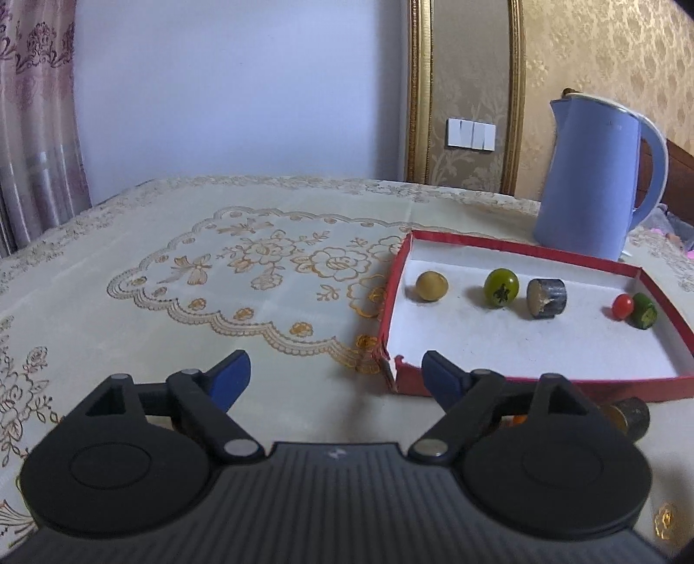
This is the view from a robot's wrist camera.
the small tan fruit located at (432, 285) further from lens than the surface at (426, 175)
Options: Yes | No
No
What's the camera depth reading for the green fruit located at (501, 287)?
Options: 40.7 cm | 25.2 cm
25.2 cm
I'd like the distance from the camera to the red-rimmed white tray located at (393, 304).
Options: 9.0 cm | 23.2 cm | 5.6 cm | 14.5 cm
23.2 cm
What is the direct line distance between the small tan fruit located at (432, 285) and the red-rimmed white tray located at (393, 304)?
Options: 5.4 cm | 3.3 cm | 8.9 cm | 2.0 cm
5.4 cm
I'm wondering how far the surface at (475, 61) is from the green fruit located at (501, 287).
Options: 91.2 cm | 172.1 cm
91.2 cm
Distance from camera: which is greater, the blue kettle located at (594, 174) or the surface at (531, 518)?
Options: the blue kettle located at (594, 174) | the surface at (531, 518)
the blue kettle located at (594, 174)
